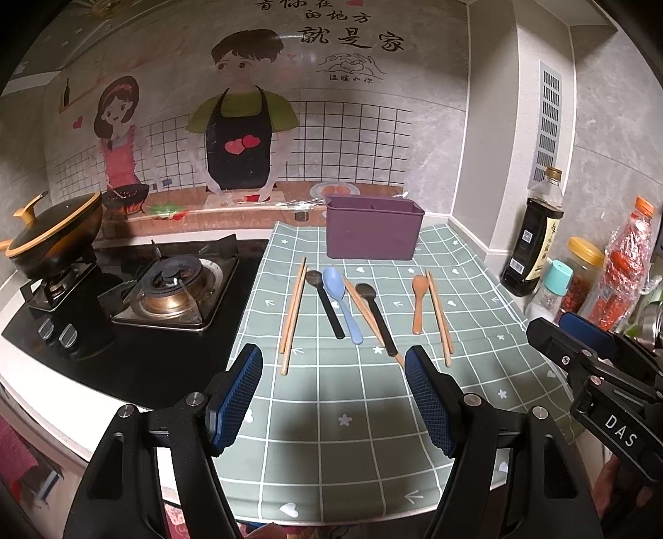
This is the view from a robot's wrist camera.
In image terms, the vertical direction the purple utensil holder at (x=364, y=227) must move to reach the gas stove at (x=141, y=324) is down.
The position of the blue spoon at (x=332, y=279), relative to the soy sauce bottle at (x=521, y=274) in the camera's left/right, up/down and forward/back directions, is 37 centimeters to the left, 1 centimeter down and 1 centimeter forward.
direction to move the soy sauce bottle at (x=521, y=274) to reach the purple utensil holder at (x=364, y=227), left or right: left
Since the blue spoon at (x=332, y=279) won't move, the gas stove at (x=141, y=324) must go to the right in the image to meet it.
